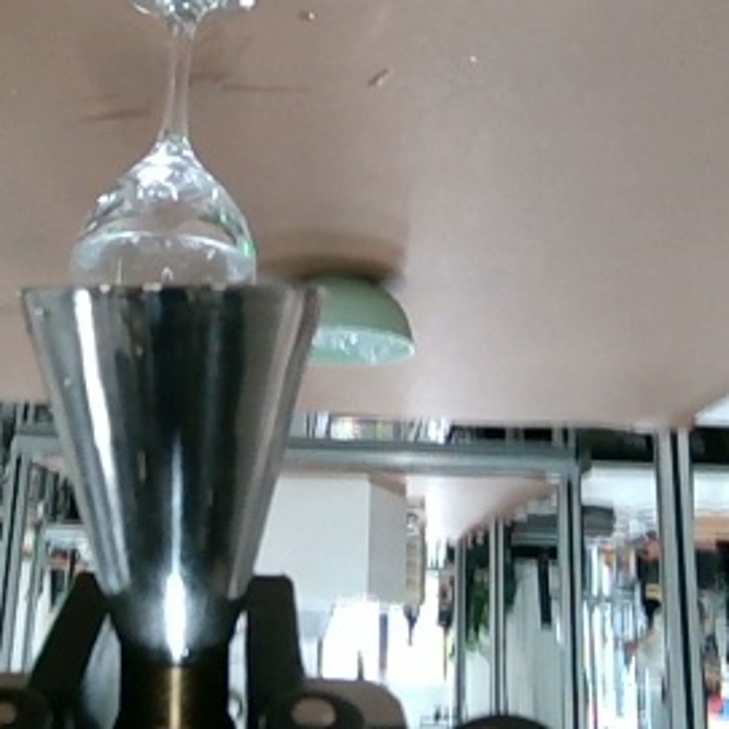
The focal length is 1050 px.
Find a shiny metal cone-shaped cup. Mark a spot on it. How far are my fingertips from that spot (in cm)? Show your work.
Where the fingertips would meet: pixel (179, 674), depth ≈ 16.4 cm
Shiny metal cone-shaped cup: pixel (173, 383), depth ≈ 13.4 cm
Forward = object depth - fingertip depth = 13.4 - 16.4 = -3.0 cm
Right of the fingertips ≈ 0.1 cm
Down from the fingertips ≈ -4.9 cm
Total distance = √(forward² + right² + down²) = √((-3.0)² + 0.1² + (-4.9)²) = 5.7 cm
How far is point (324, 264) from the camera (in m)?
0.878
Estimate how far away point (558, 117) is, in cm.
58.6
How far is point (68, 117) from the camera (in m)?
0.622
